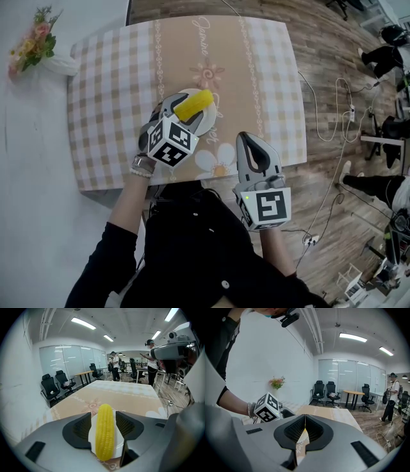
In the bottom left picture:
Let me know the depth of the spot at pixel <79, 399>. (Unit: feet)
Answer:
1.0 feet
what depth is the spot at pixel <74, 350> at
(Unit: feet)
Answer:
6.5 feet
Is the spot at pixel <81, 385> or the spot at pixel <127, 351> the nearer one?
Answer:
The spot at pixel <81, 385>
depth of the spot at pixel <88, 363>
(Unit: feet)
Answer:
9.8 feet
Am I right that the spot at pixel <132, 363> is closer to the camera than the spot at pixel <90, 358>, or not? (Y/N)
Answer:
Y
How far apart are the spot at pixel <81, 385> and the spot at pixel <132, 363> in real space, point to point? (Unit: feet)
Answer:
9.3 feet
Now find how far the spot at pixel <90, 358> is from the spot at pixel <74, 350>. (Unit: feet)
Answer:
4.2 feet
